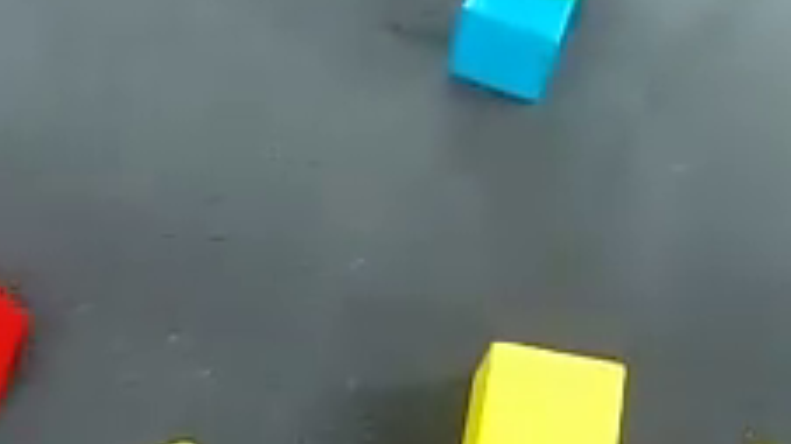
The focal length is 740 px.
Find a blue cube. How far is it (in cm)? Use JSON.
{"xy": [509, 36], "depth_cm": 21.1}
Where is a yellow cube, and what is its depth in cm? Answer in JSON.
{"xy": [547, 410], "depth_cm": 15.1}
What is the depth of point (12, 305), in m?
0.160
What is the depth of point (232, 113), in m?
0.215
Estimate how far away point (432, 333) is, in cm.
19.0
